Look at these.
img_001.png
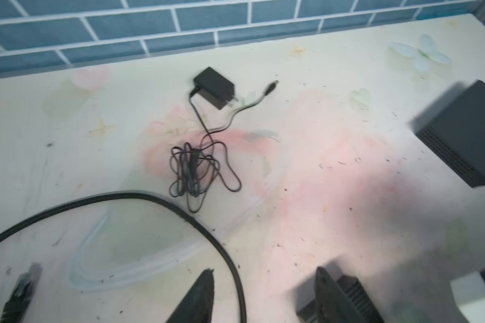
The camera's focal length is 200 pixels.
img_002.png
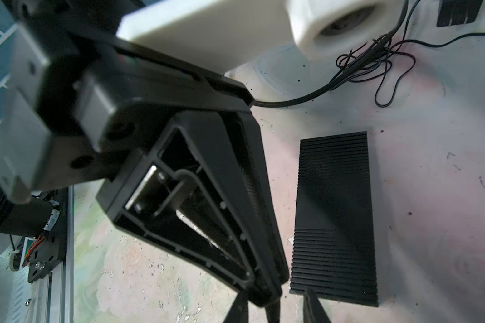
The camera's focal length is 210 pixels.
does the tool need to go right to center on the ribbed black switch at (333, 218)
Yes.
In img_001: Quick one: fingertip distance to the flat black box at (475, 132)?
37.8 cm.
